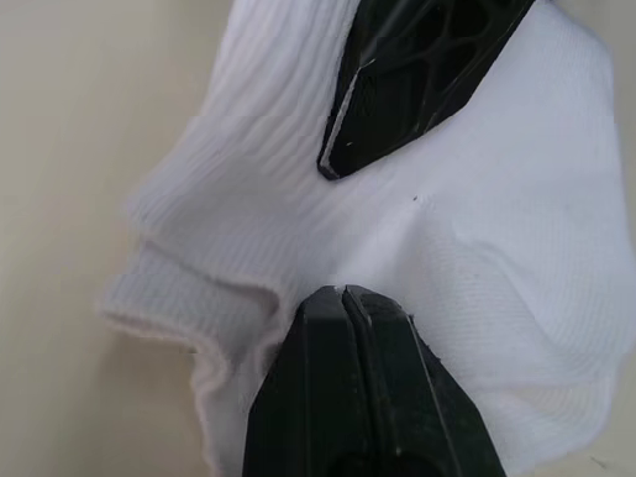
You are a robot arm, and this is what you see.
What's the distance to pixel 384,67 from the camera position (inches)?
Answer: 3.5 inches
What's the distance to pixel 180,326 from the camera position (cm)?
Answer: 7.5 centimetres
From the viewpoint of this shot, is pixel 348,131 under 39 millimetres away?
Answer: No
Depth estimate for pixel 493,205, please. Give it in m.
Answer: 0.110 metres
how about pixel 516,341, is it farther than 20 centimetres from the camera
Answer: No
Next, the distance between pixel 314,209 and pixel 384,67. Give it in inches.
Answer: 1.1 inches
